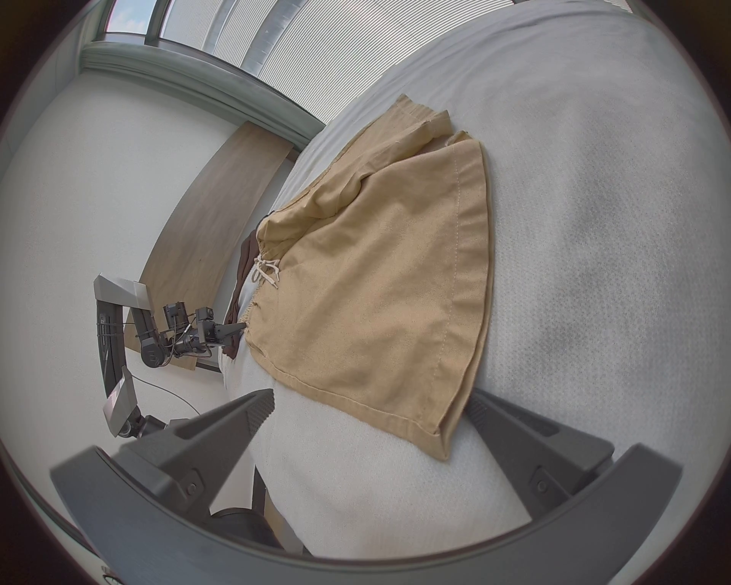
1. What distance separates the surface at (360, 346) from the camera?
around 5.5 in
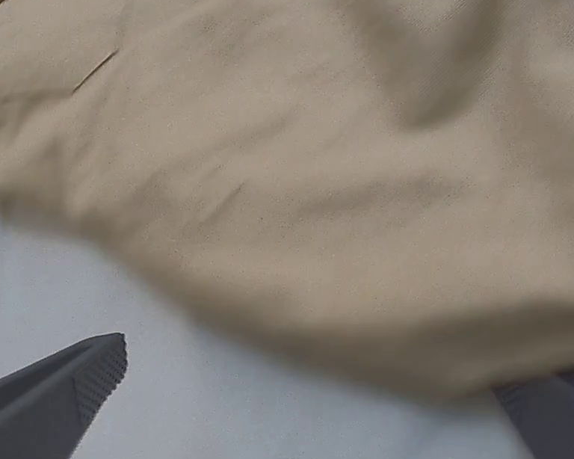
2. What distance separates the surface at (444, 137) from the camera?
around 3.6 in
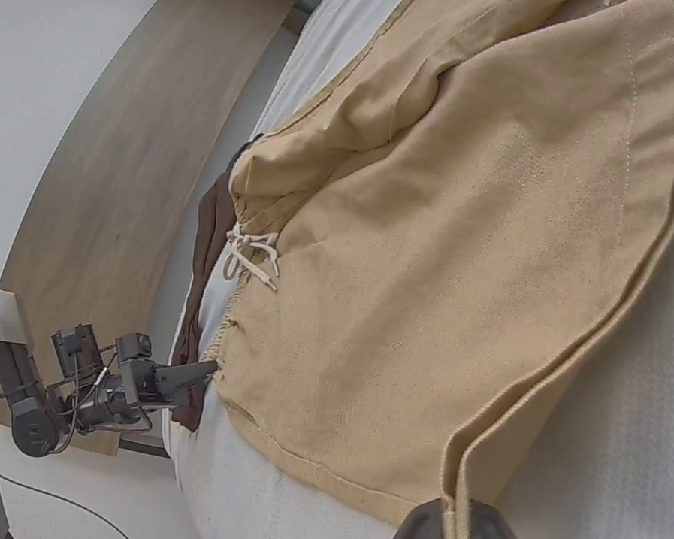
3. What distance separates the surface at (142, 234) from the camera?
around 39.9 in
